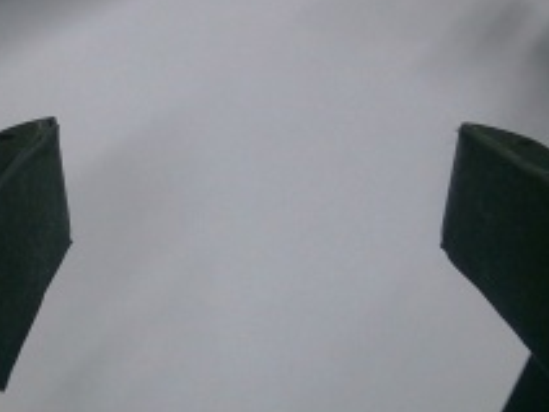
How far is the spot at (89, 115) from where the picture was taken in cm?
21.7 centimetres
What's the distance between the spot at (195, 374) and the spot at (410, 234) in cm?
12.1 centimetres
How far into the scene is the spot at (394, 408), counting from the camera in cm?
21.7 centimetres
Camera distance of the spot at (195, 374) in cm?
19.0 centimetres
